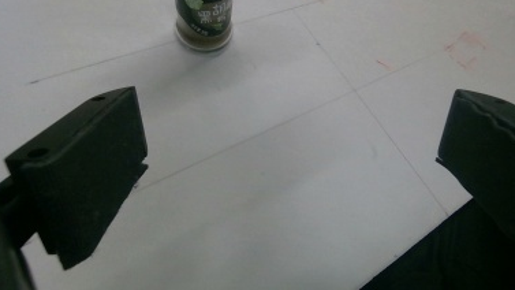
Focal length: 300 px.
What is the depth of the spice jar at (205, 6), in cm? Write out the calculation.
Real span ~ 3.5 cm
Opposite edges: (176, 6), (232, 6)
Span in the image = 232 - 176 = 56 px
Distance = focal length * real span / span in the image = 300 * 3.5 / 56 = 18.8 cm
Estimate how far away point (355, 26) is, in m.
0.262
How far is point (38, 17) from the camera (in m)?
0.204
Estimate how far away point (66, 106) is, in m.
0.179
